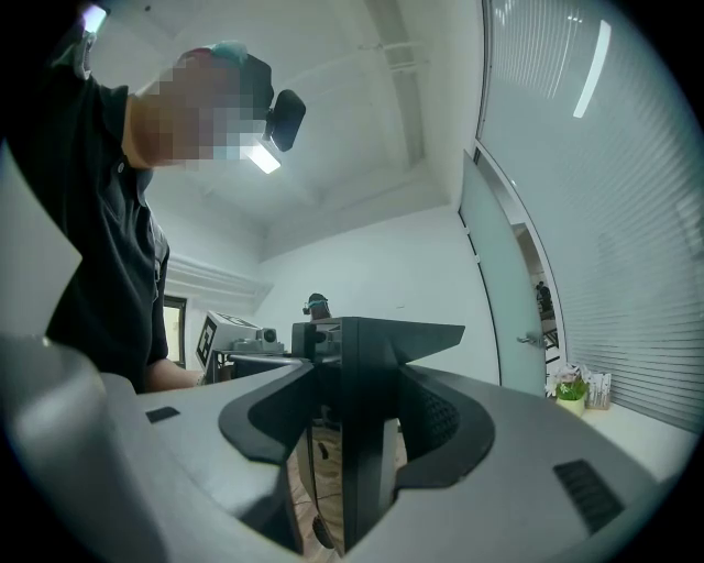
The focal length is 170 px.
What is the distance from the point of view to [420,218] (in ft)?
6.087

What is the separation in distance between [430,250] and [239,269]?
2774 mm

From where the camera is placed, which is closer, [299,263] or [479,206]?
[479,206]

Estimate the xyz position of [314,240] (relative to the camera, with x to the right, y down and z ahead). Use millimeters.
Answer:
(-592, -608, 2412)

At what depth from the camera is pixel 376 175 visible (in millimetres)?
2304

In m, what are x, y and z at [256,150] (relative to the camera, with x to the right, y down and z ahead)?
(-0.869, -1.176, 1.138)

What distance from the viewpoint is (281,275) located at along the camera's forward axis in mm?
2478

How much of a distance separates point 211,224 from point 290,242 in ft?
4.173

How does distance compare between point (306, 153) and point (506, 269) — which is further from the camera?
point (306, 153)

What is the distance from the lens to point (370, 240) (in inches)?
80.55

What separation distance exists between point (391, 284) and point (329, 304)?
0.793 m

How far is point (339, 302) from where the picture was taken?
200.3cm

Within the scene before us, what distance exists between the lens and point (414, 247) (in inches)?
71.33

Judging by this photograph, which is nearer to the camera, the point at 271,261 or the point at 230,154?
the point at 230,154

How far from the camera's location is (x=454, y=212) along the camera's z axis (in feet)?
5.546

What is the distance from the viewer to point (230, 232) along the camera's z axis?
226.5cm

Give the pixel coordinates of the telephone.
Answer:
(359, 396)

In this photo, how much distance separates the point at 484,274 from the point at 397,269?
2.995 feet
